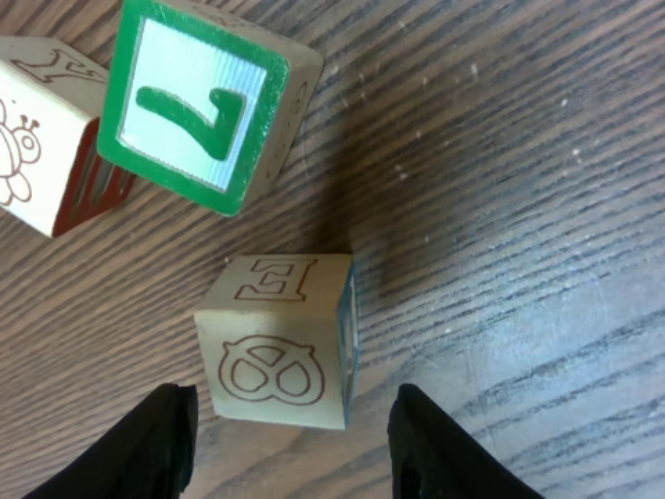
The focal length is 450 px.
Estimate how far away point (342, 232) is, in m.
0.11
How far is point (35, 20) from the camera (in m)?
0.11
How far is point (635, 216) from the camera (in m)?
0.09
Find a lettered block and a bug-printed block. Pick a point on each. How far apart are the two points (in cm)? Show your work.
Lettered block: pixel (277, 309), depth ~ 8.9 cm
Bug-printed block: pixel (24, 88), depth ~ 8.3 cm
Difference across the image ~ 6.3 cm
Depth difference = 8.9 - 8.3 = 0.6 cm
Total distance = sqrt(difference across the image**2 + depth difference**2) = sqrt(6.3**2 + 0.6**2) = 6.3 cm
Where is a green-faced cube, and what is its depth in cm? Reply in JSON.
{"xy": [212, 78], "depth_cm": 7.3}
